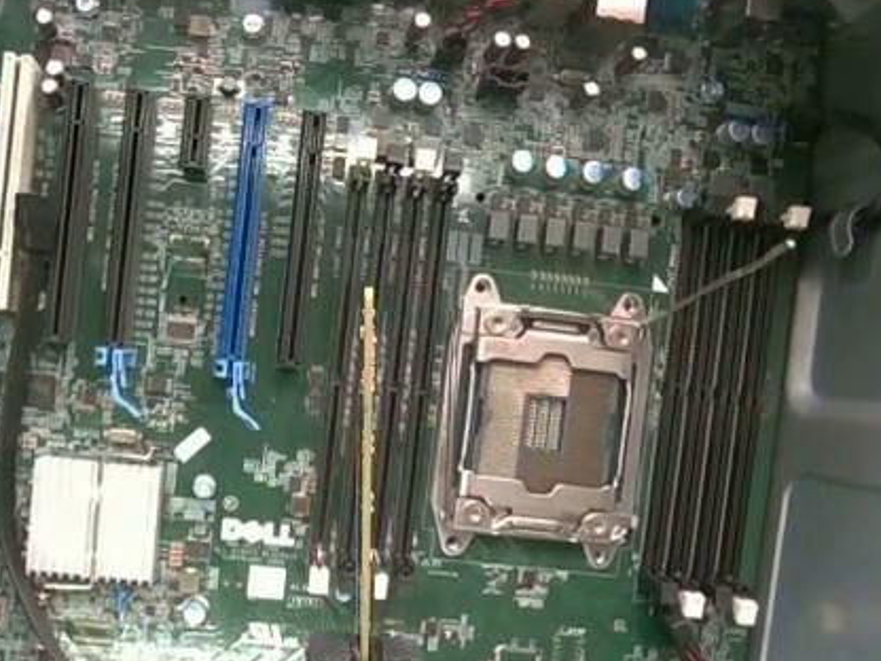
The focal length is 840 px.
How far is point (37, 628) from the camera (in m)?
0.29
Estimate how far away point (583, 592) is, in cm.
31.3
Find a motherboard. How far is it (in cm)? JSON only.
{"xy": [248, 157], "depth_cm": 29.2}
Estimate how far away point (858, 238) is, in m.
0.29
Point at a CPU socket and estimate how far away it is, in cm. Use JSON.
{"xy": [545, 384], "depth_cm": 30.5}
